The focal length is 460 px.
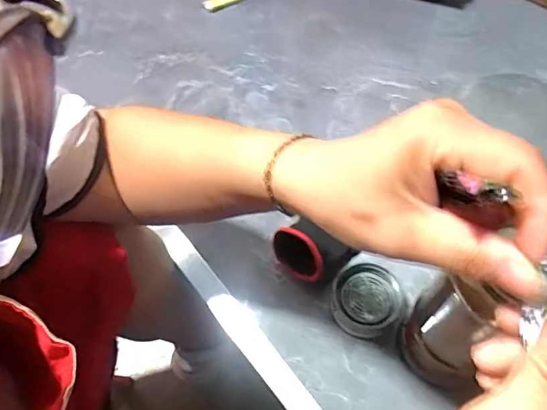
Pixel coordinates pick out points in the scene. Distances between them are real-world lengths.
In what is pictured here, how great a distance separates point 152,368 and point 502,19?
2.651ft

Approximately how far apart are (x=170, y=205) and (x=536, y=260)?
23.4cm

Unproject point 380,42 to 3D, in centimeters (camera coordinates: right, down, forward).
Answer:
(15.2, -23.1, 64.4)

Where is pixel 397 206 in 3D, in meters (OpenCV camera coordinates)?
(0.053, 0.001, 0.192)

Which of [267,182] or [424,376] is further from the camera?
[424,376]

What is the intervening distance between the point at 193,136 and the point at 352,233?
5.72 inches

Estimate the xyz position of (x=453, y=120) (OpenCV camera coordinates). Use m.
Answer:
(0.071, -0.033, 0.179)

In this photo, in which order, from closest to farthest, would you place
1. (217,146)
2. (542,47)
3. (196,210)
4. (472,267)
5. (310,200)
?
(472,267) < (310,200) < (217,146) < (196,210) < (542,47)

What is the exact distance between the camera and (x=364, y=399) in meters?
0.413

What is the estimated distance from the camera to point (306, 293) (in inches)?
18.38

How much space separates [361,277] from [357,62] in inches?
13.37

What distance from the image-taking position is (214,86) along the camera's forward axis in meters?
0.611

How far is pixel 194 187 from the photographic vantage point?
29.8 cm

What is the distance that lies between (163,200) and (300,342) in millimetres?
205

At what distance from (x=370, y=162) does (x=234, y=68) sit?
18.84 inches

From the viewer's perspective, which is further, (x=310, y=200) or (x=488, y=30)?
(x=488, y=30)

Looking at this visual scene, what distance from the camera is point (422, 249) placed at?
0.190 metres

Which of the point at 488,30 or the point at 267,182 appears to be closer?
the point at 267,182

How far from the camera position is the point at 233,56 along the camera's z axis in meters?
0.651

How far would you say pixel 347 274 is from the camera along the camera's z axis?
44.4cm

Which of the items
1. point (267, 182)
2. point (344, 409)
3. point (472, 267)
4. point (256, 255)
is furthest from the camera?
point (256, 255)

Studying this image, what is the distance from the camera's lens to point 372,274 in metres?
0.441

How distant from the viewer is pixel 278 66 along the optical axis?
0.624m
